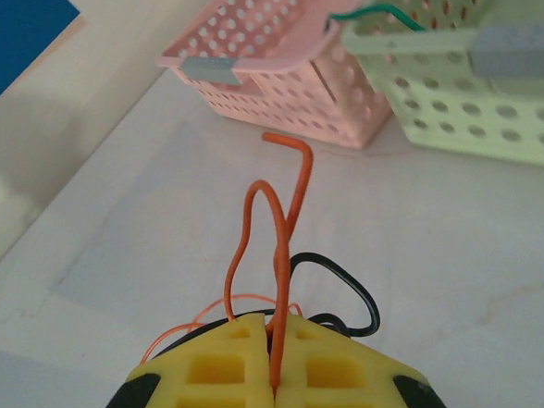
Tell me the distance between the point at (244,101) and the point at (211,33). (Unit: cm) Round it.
11cm

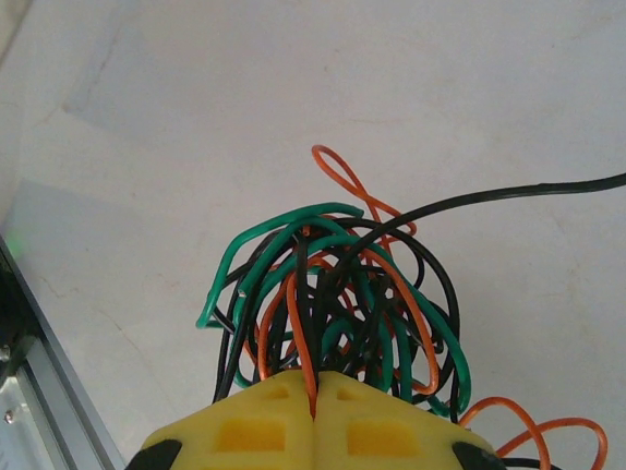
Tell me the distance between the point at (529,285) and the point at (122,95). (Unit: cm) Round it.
33cm

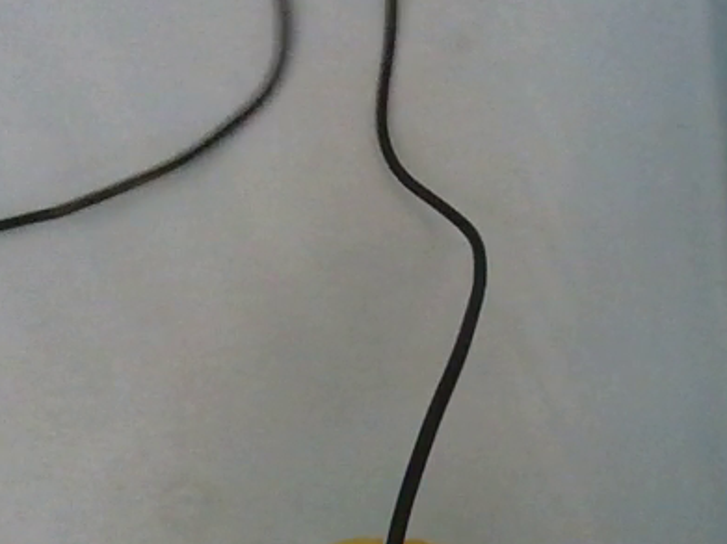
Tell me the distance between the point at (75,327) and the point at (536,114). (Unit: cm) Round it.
8cm

